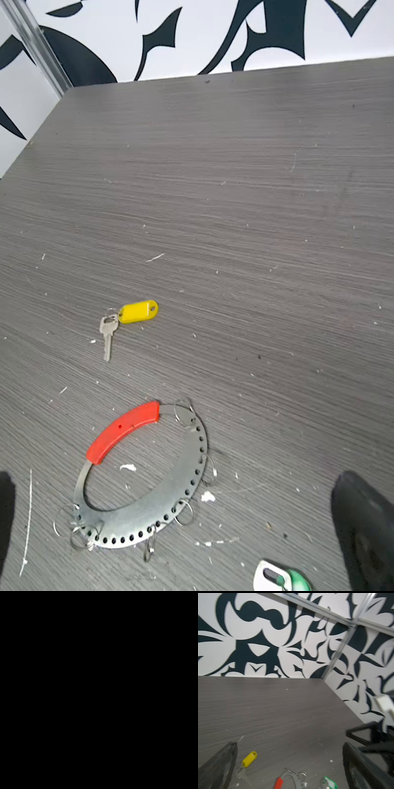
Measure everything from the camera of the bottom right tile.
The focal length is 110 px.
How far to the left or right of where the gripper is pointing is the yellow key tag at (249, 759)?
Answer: 11.3 centimeters to the left
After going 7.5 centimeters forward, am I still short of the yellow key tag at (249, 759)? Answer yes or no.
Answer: Yes
